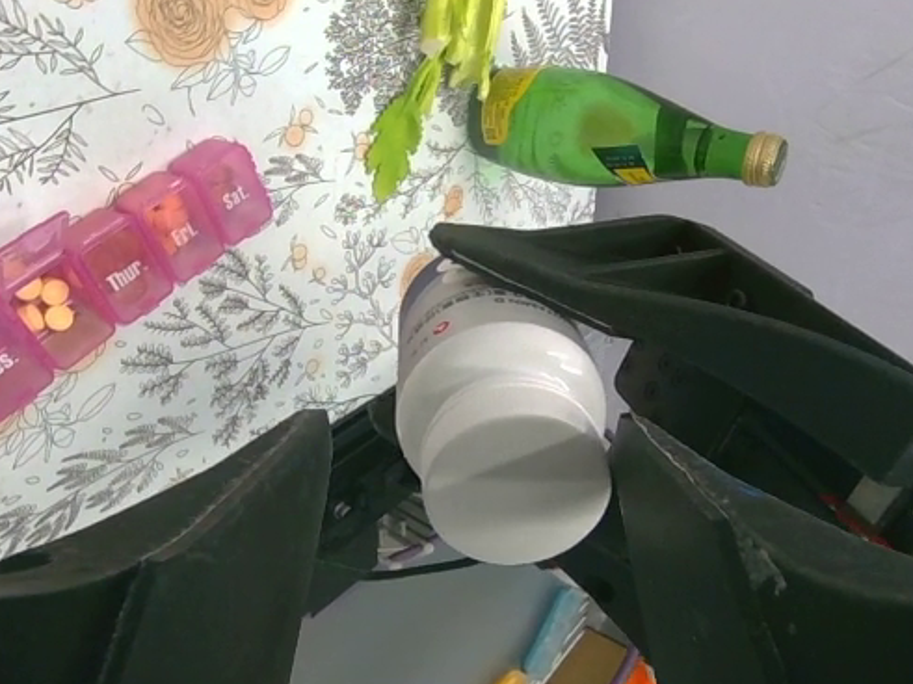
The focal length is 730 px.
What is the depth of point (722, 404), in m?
0.200
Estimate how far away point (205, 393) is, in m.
0.359
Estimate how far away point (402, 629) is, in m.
0.598
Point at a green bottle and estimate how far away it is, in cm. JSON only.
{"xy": [556, 123], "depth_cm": 41.9}
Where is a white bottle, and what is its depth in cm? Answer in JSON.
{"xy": [499, 378], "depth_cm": 15.3}
